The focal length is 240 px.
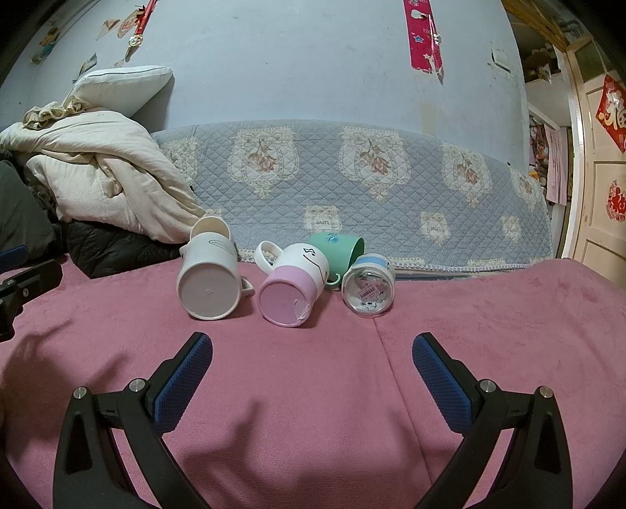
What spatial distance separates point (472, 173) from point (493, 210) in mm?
128

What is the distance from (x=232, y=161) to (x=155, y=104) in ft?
1.589

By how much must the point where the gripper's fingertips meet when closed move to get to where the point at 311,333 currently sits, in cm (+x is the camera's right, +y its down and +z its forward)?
(-0.3, 4.5, 14.5)

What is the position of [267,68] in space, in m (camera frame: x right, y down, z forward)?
(-0.147, -0.629, 0.578)

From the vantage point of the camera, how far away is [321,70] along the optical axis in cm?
57.8

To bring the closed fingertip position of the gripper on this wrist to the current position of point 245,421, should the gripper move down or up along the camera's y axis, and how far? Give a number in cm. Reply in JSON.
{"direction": "down", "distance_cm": 8.0}

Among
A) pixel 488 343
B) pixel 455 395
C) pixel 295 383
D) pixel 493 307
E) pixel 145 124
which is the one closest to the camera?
pixel 455 395

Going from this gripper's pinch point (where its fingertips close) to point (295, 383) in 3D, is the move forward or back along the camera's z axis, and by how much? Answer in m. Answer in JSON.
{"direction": "forward", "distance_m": 0.064}

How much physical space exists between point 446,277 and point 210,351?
1.837 ft

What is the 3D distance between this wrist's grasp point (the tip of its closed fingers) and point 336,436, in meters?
0.094

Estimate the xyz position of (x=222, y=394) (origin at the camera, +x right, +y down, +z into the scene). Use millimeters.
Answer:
(-73, 106, 165)

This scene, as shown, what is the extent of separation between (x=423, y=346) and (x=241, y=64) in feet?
2.933

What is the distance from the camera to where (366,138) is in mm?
565

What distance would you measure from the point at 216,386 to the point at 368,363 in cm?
16.0

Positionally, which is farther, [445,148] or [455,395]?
[445,148]

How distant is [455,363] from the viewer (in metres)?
0.076

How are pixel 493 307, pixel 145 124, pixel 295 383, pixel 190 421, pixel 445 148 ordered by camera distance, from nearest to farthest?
pixel 190 421, pixel 295 383, pixel 493 307, pixel 445 148, pixel 145 124

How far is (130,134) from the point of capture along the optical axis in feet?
1.158

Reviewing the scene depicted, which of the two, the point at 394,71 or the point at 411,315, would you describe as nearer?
the point at 411,315

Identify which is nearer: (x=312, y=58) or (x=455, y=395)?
(x=455, y=395)

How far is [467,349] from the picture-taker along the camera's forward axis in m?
0.227

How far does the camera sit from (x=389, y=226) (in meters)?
0.567

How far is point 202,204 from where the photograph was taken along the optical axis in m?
0.593

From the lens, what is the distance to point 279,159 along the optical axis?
1.903 feet

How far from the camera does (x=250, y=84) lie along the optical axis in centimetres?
59.7

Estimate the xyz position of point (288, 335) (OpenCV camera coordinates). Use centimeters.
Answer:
(-2.7, 8.1, 26.2)

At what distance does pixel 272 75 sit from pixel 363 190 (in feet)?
1.595
